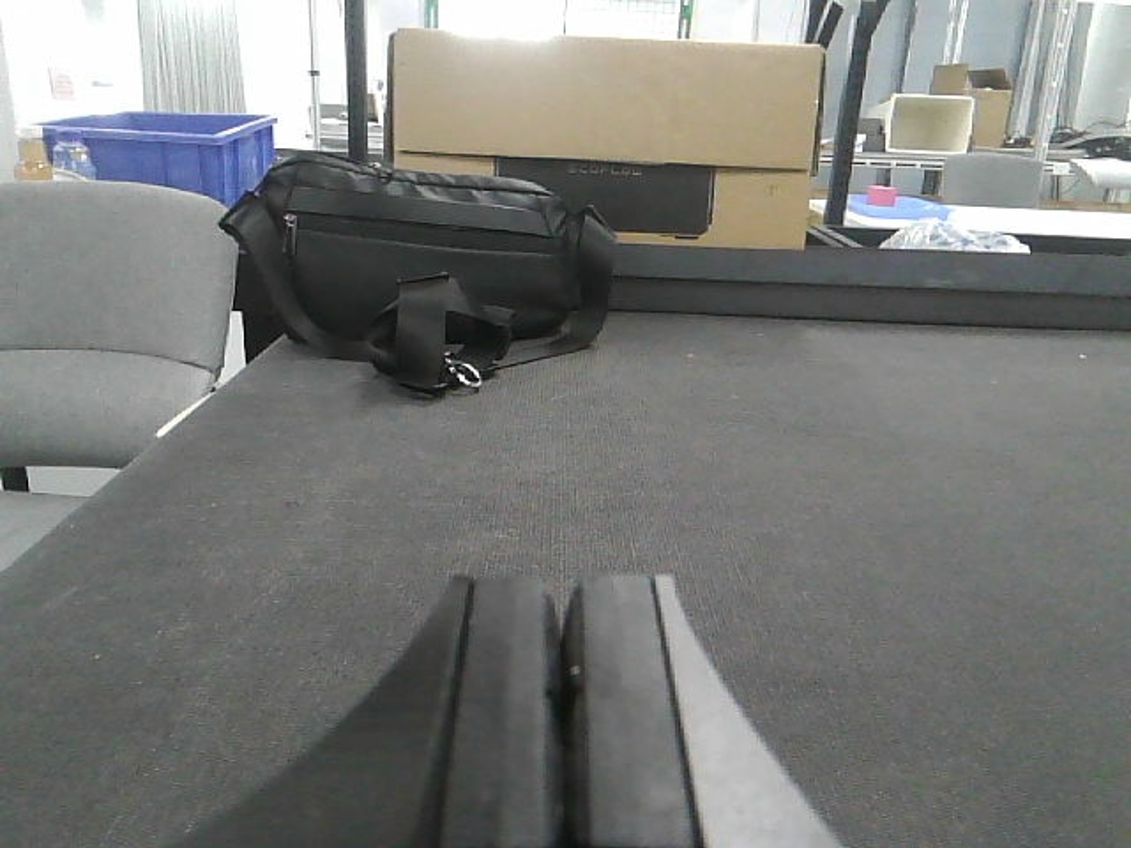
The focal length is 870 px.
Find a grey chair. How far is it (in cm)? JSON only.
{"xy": [98, 302], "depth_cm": 120.3}
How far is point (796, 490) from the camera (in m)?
0.535
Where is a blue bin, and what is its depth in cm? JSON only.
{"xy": [156, 152], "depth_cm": 147.1}
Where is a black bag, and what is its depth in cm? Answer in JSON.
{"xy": [416, 265], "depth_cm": 79.2}
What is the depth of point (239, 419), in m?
0.628
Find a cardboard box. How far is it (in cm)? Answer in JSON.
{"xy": [603, 122], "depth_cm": 91.7}
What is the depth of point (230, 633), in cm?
38.0
